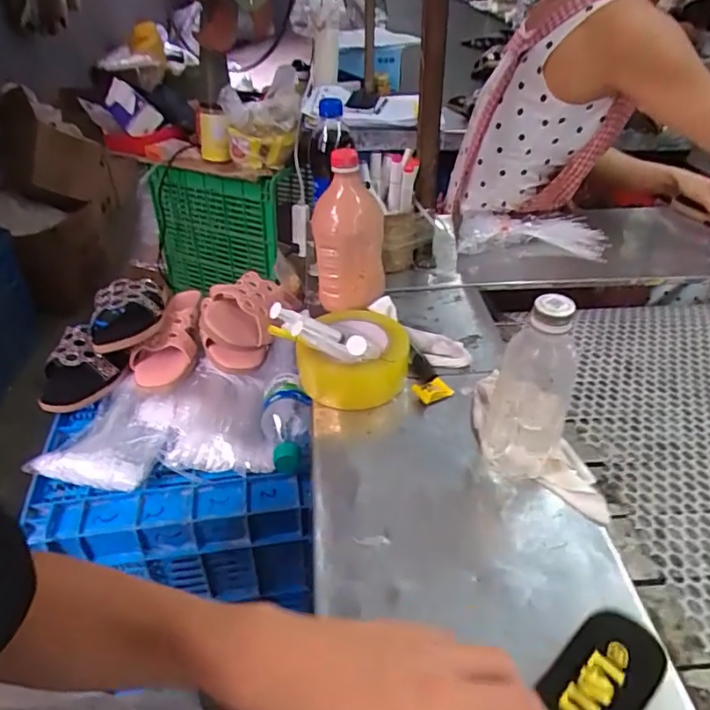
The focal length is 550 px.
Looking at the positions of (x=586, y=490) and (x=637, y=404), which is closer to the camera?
(x=586, y=490)

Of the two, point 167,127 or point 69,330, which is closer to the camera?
point 69,330

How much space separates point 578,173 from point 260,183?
740 mm

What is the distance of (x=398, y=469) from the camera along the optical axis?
517mm

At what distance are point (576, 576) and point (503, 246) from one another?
0.551 meters

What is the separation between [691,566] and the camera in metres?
0.460

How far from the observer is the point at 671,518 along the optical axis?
49.9 centimetres

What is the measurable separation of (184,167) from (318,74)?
582 mm

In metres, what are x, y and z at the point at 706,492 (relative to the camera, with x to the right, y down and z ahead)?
(0.337, 0.132, 0.524)

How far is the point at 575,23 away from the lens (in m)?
0.743

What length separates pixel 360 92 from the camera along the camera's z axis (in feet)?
5.109

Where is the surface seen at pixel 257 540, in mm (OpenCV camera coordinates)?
(-112, 212, 623)

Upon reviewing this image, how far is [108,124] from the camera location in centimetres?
143.8

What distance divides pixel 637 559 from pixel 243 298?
53.5cm

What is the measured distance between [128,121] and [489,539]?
1429 millimetres

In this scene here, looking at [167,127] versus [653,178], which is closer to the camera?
[653,178]

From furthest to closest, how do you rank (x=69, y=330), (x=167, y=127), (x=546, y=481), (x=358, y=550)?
(x=167, y=127)
(x=69, y=330)
(x=546, y=481)
(x=358, y=550)

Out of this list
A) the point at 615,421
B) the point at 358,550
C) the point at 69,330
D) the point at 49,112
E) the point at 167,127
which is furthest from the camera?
the point at 49,112

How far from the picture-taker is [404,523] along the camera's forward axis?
46.9cm

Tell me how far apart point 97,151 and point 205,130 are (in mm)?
889

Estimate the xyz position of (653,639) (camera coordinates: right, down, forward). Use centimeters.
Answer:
(20.2, 19.3, 37.0)

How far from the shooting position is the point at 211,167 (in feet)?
4.668

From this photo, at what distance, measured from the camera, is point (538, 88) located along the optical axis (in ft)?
2.666
